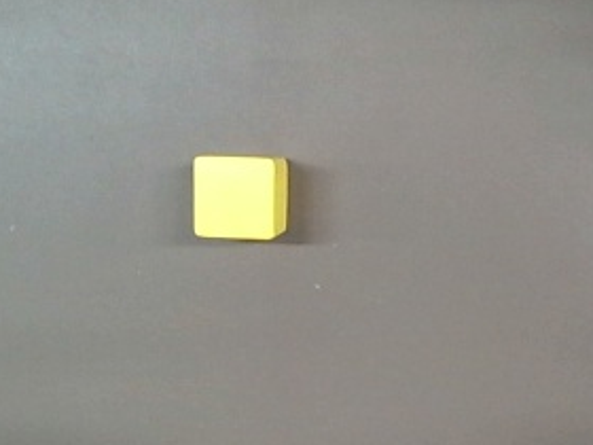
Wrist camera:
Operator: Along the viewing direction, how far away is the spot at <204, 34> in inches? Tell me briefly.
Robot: 21.9 inches or so.
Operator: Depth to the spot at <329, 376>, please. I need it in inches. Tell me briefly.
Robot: 22.1 inches or so.
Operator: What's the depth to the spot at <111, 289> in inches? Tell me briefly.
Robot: Estimated at 22.9 inches.
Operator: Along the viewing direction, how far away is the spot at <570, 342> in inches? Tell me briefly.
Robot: Looks like 20.9 inches.
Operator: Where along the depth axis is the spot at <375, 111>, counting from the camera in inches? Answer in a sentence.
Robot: It's 21.3 inches away.
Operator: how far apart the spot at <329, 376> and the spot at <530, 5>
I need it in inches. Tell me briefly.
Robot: Close to 10.9 inches.
